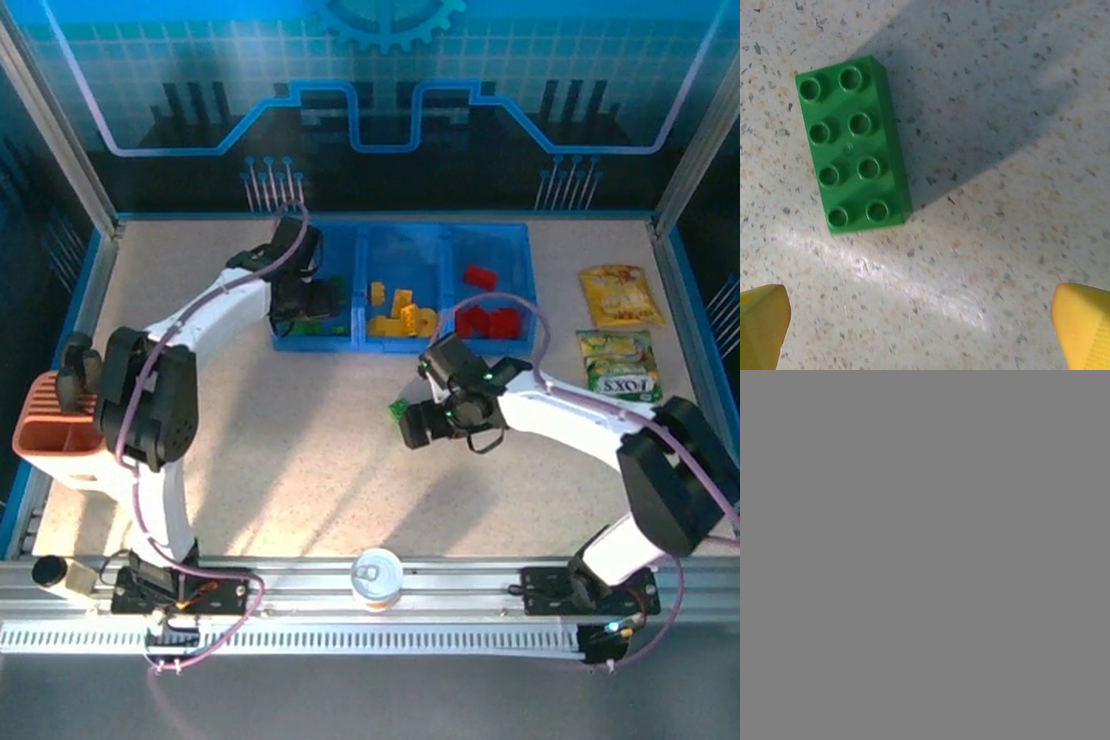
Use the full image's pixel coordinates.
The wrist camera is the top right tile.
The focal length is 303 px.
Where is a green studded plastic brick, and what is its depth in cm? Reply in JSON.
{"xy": [853, 147], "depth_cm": 11.2}
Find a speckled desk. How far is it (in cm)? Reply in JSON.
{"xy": [1037, 154], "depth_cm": 12.0}
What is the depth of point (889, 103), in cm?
12.2
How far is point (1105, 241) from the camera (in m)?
0.120
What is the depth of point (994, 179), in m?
0.124
